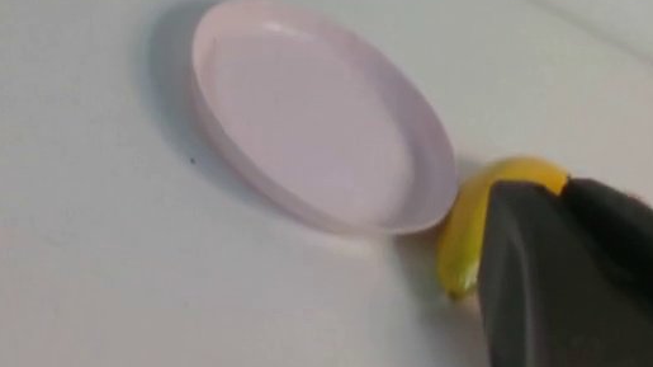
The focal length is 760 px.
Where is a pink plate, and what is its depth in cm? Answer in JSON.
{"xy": [320, 117], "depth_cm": 46.4}
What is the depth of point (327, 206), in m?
0.408
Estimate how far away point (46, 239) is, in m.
0.313
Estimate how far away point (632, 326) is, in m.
0.081
